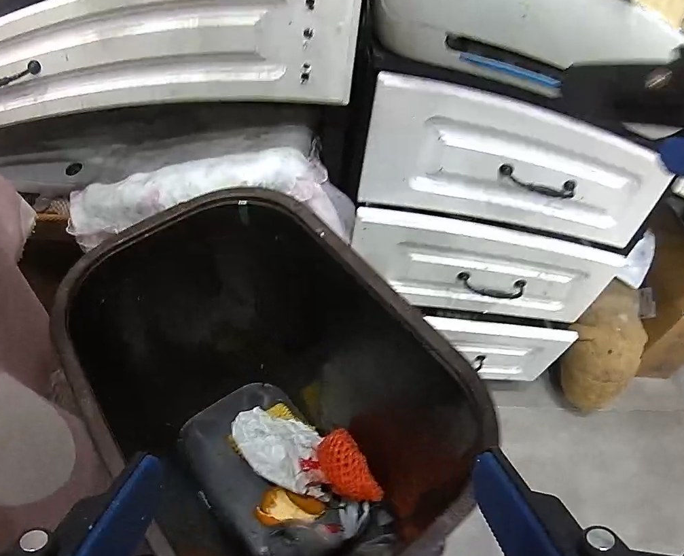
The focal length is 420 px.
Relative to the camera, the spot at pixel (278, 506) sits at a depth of 41.0 centimetres.
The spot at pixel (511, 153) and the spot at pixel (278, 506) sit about 48.6 centimetres from each other.
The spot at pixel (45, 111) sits 37.4 centimetres from the camera.
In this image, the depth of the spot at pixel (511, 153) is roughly 45.0 centimetres.
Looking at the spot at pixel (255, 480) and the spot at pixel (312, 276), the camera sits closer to the spot at pixel (312, 276).
